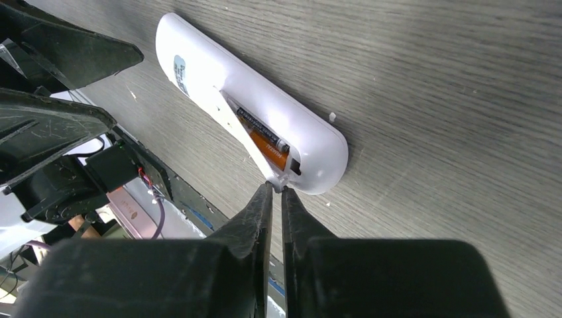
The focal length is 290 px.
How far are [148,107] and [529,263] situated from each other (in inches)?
13.05

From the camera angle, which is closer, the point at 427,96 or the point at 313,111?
the point at 427,96

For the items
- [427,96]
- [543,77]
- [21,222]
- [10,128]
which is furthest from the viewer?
[21,222]

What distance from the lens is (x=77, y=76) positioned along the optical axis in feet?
0.766

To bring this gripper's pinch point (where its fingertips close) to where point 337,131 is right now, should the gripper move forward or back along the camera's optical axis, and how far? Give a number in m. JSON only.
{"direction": "back", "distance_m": 0.018}

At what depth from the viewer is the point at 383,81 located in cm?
10.8

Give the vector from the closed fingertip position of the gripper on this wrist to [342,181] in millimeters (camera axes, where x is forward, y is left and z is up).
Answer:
(5, -36, 5)

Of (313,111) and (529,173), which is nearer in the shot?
(529,173)

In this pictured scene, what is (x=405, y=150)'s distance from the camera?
11.8 centimetres

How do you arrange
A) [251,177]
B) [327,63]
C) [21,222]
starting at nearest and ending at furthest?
1. [327,63]
2. [251,177]
3. [21,222]

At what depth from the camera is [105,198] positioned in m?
0.418

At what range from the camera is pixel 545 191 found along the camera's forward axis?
0.295ft

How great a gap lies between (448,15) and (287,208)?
80 mm

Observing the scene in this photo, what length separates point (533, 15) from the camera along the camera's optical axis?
71mm

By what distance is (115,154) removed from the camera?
0.431 m

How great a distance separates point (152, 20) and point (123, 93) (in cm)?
17.8

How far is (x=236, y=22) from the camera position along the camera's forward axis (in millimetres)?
146

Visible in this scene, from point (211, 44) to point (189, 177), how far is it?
219 mm

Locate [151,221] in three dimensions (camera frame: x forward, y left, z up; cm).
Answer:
(75.0, 34.5, -16.2)

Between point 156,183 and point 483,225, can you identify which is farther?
point 156,183

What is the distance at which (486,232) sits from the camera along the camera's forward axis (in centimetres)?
11.2

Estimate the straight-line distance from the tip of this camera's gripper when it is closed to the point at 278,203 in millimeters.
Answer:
72

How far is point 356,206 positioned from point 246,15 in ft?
0.375

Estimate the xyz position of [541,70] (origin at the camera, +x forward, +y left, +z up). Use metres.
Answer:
(0.076, -0.069, 0.024)

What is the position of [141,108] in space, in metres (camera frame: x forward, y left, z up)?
(0.333, 0.165, 0.060)

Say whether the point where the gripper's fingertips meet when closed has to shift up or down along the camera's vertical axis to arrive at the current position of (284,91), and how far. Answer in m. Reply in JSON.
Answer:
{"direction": "up", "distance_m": 0.053}

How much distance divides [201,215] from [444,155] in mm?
348
